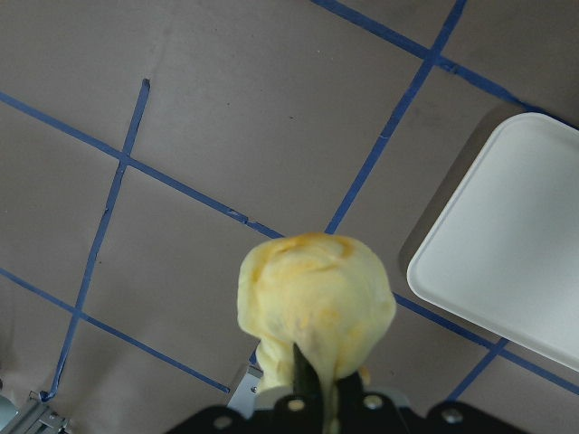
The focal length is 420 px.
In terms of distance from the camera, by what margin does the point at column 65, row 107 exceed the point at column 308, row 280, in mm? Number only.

298

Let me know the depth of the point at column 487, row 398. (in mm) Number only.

511

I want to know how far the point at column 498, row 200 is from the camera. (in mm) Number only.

423

